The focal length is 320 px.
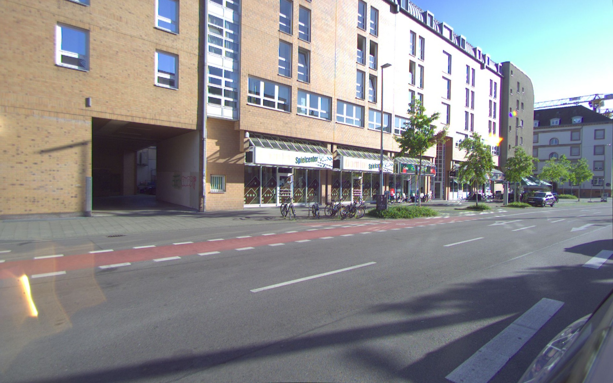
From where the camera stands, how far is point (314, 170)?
24.1 metres

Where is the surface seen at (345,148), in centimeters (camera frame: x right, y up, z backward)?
(344, 297, -2514)

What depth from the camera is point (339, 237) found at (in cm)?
988

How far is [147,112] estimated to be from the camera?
15.5m

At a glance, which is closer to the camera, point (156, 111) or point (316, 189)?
point (156, 111)

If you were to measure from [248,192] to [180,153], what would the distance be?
482 cm

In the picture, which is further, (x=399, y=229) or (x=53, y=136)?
(x=53, y=136)

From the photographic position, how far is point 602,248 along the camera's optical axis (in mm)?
8140

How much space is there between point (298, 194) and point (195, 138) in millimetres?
8312

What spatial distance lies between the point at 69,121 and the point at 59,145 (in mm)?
1081

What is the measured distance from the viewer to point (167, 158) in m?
21.7

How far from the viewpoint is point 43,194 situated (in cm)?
1307

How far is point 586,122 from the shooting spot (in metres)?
67.0

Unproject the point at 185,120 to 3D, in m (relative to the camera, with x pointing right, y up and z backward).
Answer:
(-6.17, 3.44, -16.75)

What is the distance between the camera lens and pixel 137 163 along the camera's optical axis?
35.2 m

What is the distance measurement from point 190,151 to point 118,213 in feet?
17.1

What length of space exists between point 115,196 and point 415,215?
74.2ft

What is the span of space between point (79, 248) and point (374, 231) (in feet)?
29.1

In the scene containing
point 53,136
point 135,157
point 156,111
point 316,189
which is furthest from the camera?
point 135,157

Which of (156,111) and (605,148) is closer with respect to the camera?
(156,111)

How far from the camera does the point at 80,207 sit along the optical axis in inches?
546

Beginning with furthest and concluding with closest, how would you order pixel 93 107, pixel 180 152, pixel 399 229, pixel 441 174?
pixel 441 174 > pixel 180 152 > pixel 93 107 > pixel 399 229

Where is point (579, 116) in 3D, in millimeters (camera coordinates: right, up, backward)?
(59563, 14798, -68066)
